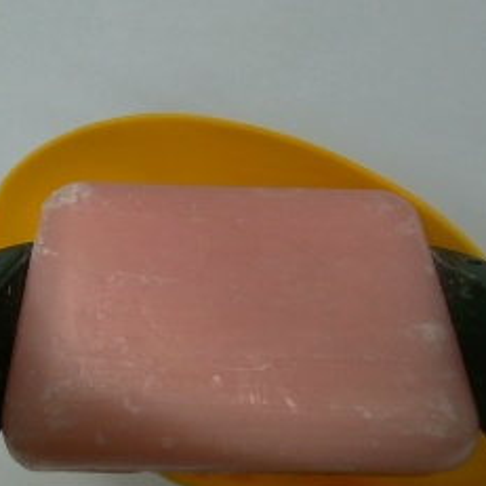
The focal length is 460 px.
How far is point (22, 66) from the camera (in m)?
0.214
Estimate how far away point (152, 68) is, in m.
0.200
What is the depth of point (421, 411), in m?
0.069
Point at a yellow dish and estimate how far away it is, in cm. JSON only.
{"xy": [154, 148], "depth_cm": 12.3}
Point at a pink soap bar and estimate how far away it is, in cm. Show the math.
Pixel: (234, 343)
Endpoints: (18, 326), (452, 331)
Apparent span = √((452 − 18)² + (331 − 326)²) = 434 px
Real span ≈ 7.2 cm
Distance from the camera = focal length × real span ÷ apparent span = 460 × 7.2 ÷ 434 = 7.6 cm
